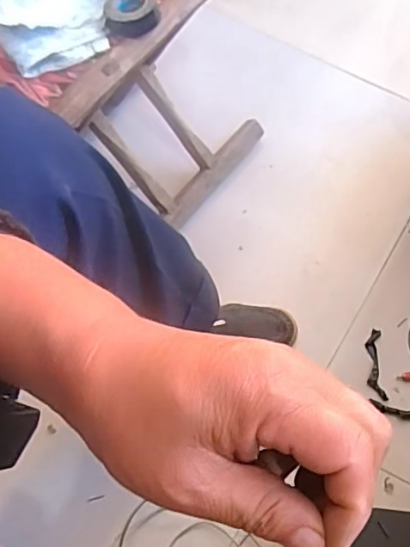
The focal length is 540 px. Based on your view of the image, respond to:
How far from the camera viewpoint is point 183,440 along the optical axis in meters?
0.189

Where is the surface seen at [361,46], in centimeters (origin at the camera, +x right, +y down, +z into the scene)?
(28.8, -39.6, 102.4)

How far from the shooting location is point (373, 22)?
3.421 ft

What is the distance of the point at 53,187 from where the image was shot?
34.3cm

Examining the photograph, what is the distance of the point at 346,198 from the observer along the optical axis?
884 mm

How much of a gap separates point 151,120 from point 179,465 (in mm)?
852

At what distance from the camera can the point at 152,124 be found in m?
0.984

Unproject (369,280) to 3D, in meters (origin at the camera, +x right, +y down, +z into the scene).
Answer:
(0.249, 0.012, 0.801)

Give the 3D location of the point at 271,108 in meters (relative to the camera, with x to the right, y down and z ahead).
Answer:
(0.119, -0.266, 0.967)

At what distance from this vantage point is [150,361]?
8.08 inches

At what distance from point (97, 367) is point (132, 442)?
0.104 feet

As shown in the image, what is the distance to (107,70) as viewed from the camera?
2.053 feet

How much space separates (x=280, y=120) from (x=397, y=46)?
0.878ft

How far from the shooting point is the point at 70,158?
357 millimetres

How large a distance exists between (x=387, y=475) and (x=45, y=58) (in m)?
0.614

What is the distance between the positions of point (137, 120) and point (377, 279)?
18.68 inches

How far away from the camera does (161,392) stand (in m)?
0.196

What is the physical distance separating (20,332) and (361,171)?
77.5 centimetres
